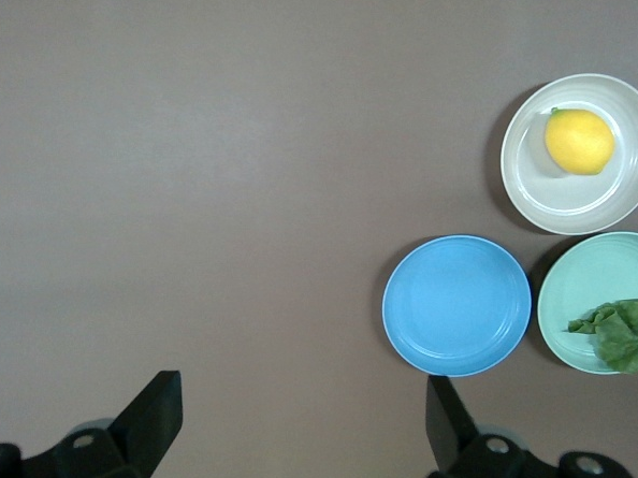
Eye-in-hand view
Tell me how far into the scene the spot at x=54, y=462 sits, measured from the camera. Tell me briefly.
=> Somewhere near 0.100 m.
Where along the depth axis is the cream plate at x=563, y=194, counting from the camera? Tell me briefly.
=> 0.533 m.
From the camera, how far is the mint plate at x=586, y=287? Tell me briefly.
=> 0.557 m, roughly.
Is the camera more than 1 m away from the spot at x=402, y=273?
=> nope
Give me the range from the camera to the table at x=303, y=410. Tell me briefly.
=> Roughly 0.618 m.
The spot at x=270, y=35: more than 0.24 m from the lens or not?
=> yep
